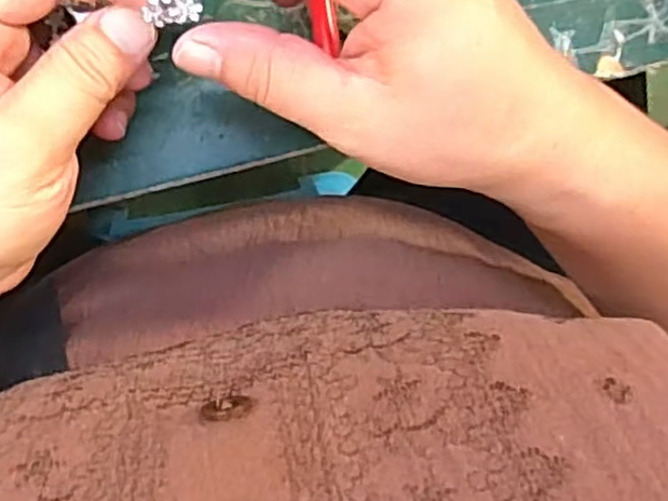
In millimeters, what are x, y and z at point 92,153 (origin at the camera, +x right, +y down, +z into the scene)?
(-88, -35, 263)

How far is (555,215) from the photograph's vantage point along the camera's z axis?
0.224m

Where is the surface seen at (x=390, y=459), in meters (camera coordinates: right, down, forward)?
(0.012, 0.046, 0.173)

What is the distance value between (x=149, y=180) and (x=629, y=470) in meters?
0.181

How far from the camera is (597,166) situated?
21.4cm

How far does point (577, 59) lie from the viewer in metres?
0.290

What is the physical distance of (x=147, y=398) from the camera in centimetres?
19.5

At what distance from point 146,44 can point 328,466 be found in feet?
0.409

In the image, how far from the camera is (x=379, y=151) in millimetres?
204

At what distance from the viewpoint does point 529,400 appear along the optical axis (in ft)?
0.601

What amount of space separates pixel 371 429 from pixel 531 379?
0.041m

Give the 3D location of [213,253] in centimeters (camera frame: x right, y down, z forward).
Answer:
(-5.4, 0.0, 32.8)

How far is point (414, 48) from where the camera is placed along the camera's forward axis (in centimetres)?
18.4

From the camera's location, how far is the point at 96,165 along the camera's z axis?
0.867 feet

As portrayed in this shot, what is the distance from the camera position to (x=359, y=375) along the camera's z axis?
0.194m
